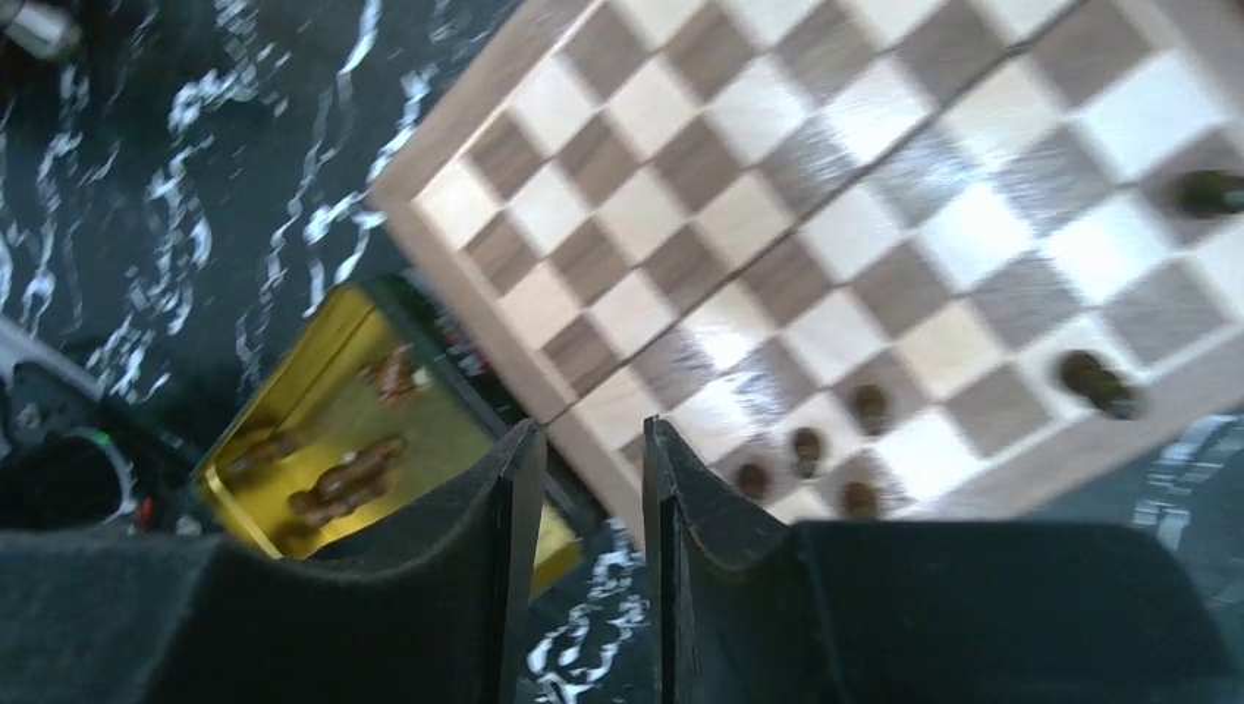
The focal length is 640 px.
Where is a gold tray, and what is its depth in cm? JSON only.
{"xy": [317, 404], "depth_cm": 36.7}
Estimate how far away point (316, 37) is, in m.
0.320
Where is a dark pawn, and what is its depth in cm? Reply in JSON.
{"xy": [1210, 189], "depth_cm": 20.4}
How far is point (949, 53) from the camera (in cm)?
21.9
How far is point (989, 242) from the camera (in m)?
0.229
